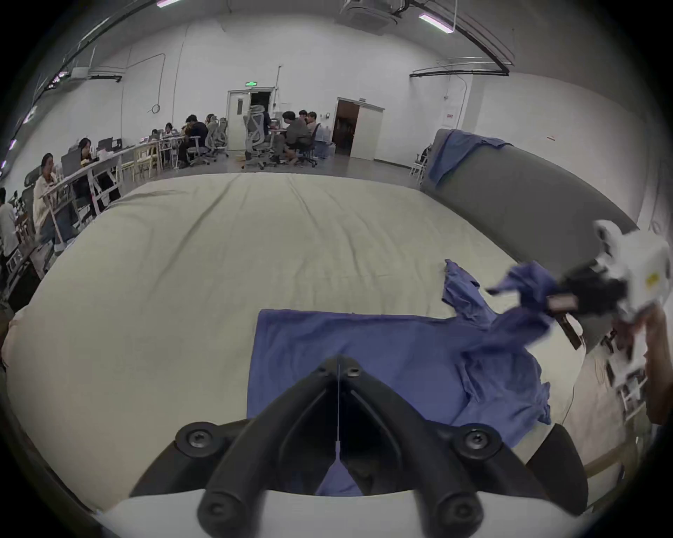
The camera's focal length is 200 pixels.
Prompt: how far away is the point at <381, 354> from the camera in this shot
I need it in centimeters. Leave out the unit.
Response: 28

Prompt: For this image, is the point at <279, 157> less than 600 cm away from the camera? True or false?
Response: True.

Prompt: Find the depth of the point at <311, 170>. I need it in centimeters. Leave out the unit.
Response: 362

